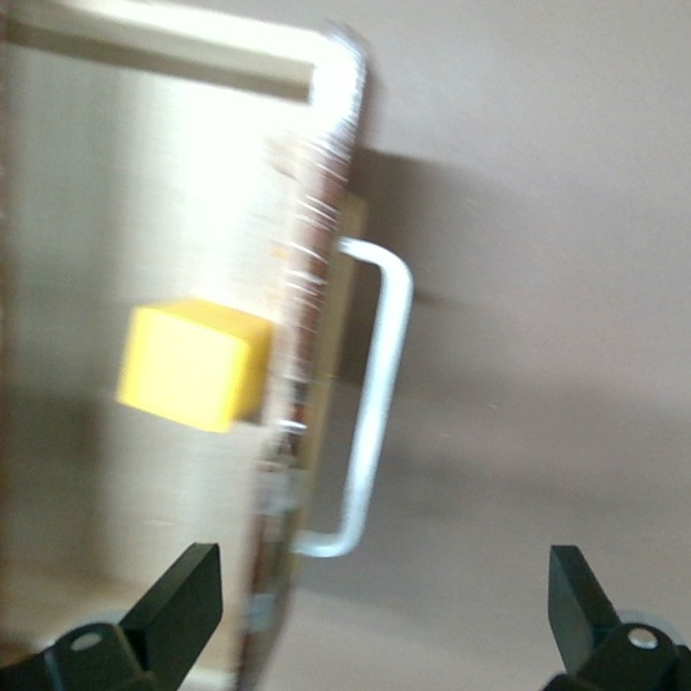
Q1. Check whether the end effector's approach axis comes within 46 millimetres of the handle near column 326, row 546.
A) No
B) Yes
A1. A

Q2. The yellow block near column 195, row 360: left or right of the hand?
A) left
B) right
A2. A

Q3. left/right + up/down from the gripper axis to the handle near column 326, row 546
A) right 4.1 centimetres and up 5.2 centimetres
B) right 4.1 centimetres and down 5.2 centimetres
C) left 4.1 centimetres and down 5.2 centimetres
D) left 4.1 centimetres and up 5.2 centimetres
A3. C

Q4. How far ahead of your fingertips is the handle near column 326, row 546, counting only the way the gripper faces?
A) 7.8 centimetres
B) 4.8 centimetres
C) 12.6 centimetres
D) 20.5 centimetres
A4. C

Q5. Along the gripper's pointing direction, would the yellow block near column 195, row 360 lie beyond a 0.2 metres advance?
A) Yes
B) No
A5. B

